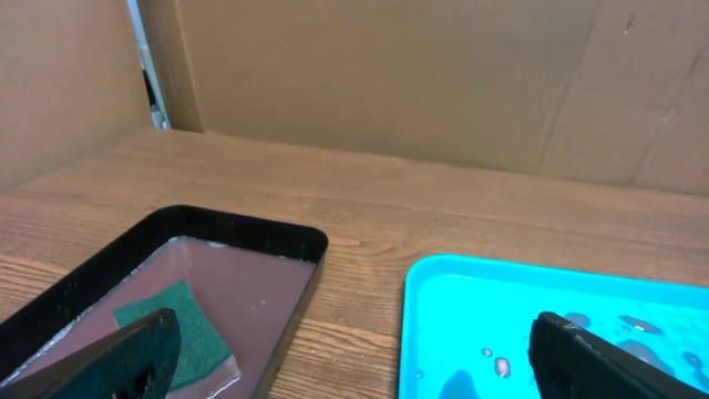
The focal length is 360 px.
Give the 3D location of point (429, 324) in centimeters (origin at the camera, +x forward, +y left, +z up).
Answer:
(30.6, -6.2, -10.5)

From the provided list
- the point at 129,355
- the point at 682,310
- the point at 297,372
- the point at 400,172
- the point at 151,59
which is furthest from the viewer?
the point at 151,59

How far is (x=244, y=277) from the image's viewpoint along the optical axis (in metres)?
0.343

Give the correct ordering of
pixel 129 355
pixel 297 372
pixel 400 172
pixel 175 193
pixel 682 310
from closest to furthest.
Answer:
pixel 129 355, pixel 297 372, pixel 682 310, pixel 175 193, pixel 400 172

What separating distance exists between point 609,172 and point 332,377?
0.540 metres

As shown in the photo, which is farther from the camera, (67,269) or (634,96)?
(634,96)

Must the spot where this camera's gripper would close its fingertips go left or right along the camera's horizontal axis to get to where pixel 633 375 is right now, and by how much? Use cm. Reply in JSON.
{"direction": "right", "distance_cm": 4.9}

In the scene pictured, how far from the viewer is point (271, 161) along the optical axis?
1.907 feet

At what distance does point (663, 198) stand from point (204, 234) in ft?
2.100

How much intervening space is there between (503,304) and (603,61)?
38.0cm

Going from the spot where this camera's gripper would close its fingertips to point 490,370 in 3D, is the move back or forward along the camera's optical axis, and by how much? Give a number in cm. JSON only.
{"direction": "forward", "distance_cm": 17.5}

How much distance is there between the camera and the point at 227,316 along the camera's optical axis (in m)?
0.303

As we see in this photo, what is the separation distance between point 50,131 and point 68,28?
0.156 m

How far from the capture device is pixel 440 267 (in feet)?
1.178

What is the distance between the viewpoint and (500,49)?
0.505 meters

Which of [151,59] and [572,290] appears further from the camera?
[151,59]

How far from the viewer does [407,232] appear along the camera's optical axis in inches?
16.86

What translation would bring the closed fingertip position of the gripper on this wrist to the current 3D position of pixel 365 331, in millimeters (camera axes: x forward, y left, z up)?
(204, -8, -76)

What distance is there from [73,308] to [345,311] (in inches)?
8.57

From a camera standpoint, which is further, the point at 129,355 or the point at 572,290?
the point at 572,290

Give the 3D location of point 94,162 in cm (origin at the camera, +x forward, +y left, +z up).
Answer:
(55.0, 40.4, 5.9)

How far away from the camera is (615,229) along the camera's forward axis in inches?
17.79

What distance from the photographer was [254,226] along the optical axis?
1.189ft

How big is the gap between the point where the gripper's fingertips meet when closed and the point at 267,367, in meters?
0.173

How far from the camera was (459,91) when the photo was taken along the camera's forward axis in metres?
0.549

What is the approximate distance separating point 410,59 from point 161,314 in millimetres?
535

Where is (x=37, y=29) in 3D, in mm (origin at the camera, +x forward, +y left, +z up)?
(488, 436, 234)
